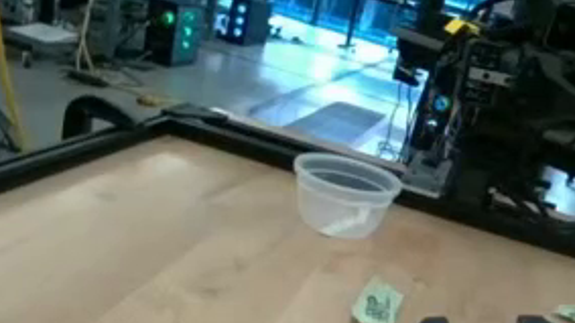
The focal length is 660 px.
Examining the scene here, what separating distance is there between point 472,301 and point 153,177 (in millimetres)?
338

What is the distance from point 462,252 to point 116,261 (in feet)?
1.10

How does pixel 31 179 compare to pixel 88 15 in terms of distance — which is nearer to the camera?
pixel 31 179

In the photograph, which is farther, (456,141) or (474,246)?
(456,141)

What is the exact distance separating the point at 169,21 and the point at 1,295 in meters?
4.44

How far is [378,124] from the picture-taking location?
4.21m

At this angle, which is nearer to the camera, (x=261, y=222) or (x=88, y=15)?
(x=261, y=222)

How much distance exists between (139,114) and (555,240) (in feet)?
1.64

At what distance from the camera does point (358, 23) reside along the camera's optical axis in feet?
16.18

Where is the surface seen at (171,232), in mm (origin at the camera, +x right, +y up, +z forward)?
(-93, -60, 573)

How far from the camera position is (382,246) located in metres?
0.63

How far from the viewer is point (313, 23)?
16.660 ft

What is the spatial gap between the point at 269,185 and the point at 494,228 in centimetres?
26.1

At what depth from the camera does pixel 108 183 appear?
65.1 centimetres

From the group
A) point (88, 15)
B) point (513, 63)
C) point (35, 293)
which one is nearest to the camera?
point (35, 293)

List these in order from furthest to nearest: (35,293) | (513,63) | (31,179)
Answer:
(31,179)
(513,63)
(35,293)

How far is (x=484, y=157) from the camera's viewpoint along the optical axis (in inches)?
29.12

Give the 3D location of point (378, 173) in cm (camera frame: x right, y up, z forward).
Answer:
(9.7, -1.3, 68.8)

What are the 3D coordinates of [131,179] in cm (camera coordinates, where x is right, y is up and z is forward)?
(-14.6, -1.9, 67.4)

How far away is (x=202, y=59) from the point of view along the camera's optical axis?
5216mm

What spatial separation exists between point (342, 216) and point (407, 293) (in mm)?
114

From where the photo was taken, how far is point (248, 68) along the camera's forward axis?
516.5 centimetres

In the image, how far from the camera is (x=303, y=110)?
418.8cm
